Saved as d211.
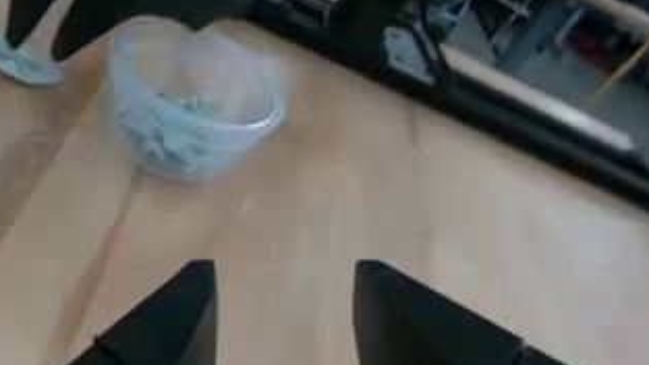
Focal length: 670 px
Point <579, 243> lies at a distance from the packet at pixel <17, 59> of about 44.7cm.
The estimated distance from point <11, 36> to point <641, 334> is 46.2cm.
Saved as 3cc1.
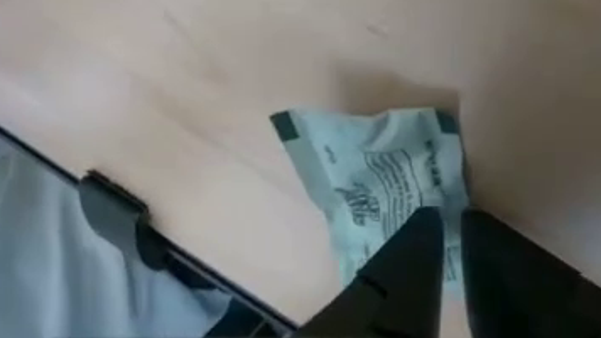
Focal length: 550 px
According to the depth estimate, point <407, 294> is 6.8cm from the camera.
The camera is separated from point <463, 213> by 10.0cm.
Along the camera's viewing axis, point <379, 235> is 12.2cm out.
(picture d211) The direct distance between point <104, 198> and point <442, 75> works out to 38.7cm.
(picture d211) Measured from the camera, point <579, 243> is 57.1cm away.
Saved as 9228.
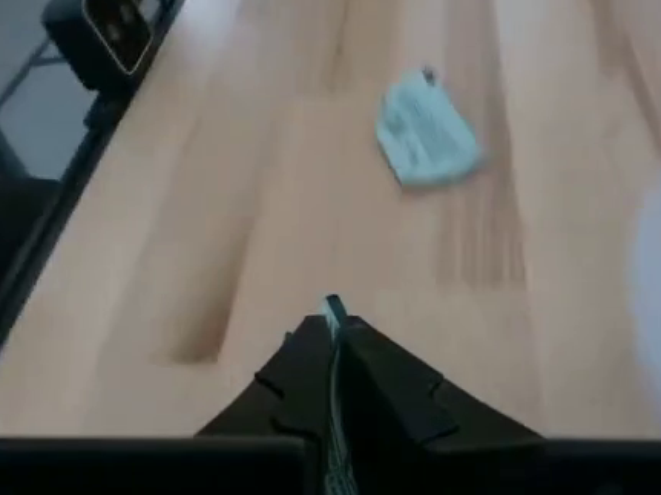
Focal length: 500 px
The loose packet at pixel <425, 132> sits 20.0cm from the camera.
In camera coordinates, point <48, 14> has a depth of 22.7cm.
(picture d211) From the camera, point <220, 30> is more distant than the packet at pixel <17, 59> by 17.2cm.
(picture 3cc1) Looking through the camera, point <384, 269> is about 7.6cm away.
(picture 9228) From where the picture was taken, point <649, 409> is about 13.0cm away.
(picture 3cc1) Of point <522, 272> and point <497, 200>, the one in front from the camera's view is point <522, 272>.
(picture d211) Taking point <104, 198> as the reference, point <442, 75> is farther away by 30.1cm.
